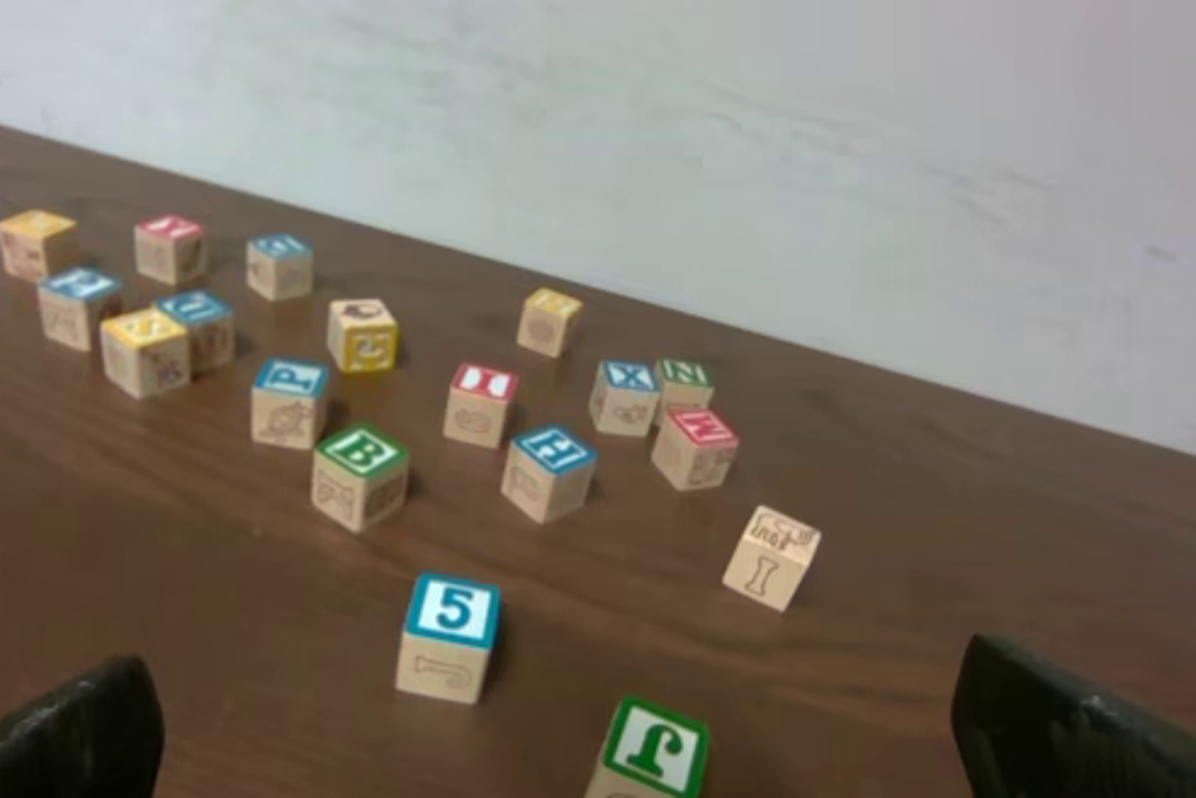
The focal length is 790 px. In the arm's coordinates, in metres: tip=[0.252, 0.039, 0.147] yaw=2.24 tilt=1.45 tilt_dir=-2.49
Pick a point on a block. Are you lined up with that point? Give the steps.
Block: pixel (647, 779)
Where the gripper would land, going straight down: below the picture
Offset right in the picture ≈ 0.055 m
Offset up in the picture ≈ 0.084 m
Picture right, in the arm's axes = (cos(yaw), sin(yaw)) = (cos(2.24), sin(2.24)) = (-0.620, 0.784)
Picture up, in the arm's axes = (-sin(yaw), cos(yaw)) = (-0.784, -0.620)
Move = offset right × picture right + offset up × picture up = 0.055 × (-0.620, 0.784) + 0.084 × (-0.784, -0.620) = (-0.100, -0.009) m
Target = tip + move = (0.252, 0.039) + (-0.100, -0.009) = (0.152, 0.030) m
Length of the move = √((-0.100)² + (-0.009)²) = 0.100 m
Lined up (within 0.02 m)? 0.100 ≥ 0.02, so no
